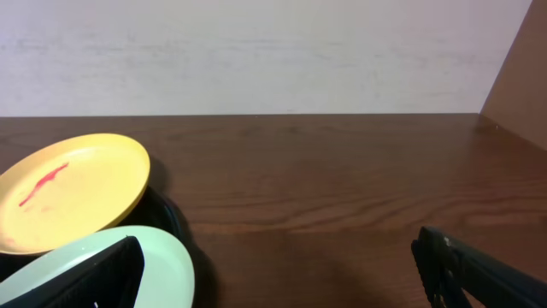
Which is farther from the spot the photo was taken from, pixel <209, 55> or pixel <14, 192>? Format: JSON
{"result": "pixel <209, 55>"}
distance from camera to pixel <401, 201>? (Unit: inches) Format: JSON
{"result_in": 14.9}
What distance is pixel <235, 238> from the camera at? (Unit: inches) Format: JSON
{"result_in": 12.4}
